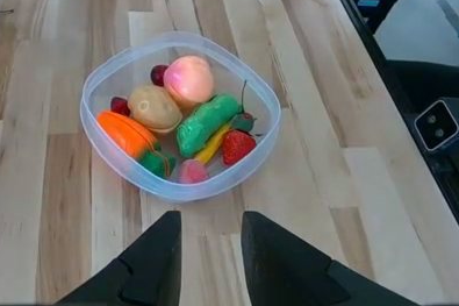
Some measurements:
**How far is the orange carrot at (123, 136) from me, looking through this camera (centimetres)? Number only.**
34

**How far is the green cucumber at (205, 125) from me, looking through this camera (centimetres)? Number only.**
35

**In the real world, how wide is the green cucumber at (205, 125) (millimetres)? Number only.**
29

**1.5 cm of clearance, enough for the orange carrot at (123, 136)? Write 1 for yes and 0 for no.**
0

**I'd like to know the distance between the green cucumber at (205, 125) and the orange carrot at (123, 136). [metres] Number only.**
0.08

